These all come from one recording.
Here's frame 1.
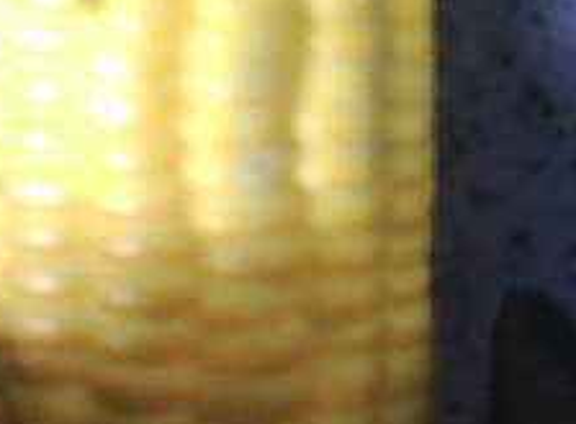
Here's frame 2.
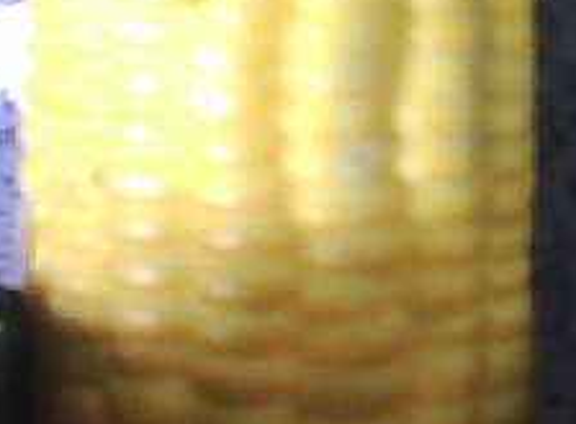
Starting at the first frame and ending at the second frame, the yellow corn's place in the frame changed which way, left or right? right
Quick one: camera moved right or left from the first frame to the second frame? left
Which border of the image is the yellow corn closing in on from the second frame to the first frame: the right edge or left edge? left edge
